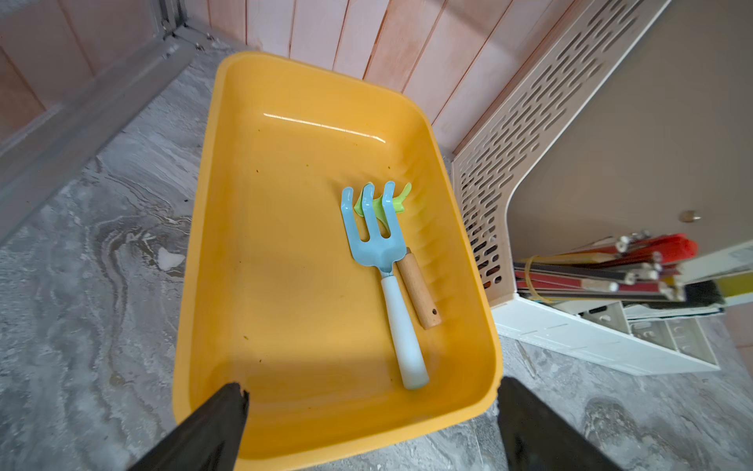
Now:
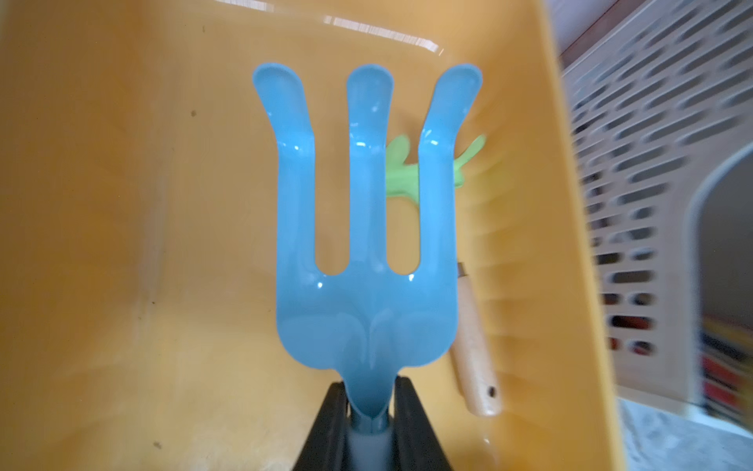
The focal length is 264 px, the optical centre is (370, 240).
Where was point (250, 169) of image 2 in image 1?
[285, 202]
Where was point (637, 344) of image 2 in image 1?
[496, 279]
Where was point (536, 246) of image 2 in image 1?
[443, 237]
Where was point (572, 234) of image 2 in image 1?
[457, 226]
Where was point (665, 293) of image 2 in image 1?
[501, 252]
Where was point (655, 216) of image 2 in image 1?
[495, 220]
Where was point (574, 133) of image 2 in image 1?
[462, 189]
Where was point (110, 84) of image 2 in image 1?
[223, 155]
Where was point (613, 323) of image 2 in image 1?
[487, 274]
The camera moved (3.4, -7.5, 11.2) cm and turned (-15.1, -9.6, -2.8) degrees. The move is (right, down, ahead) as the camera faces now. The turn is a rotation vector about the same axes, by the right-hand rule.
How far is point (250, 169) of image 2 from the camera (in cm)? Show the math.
Same point in image 1: (285, 202)
Lens distortion: small
With the camera's turn undone = (285, 202) rotated by (15.1, 9.6, 2.8) degrees = (331, 126)
Shift in x = 331 − 250 = 81 px
Pixels from centre = 331 − 370 = -39 px
Depth = (focal length × move right − pixels from centre × move ahead) ÷ shift = (264 × 3.4 − (-39) × 11.2) ÷ 81 = (897.6 − (-436.8)) ÷ 81 = 1334.4 ÷ 81 = 16.5 cm
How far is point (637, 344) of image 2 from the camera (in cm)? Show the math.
Same point in image 1: (496, 279)
Lens distortion: small
With the camera's turn undone = (496, 279) rotated by (15.1, 9.6, 2.8) degrees = (554, 217)
Shift in y = 217 − 344 = -127 px
Pixels from centre = 217 − 240 = -23 px
Depth = (focal length × move down − pixels from centre × move ahead) ÷ shift = (264 × (-7.5) − (-23) × 11.2) ÷ (-127) = (-1980 − (-257.6)) ÷ (-127) = -1722.4 ÷ (-127) = 13.6 cm
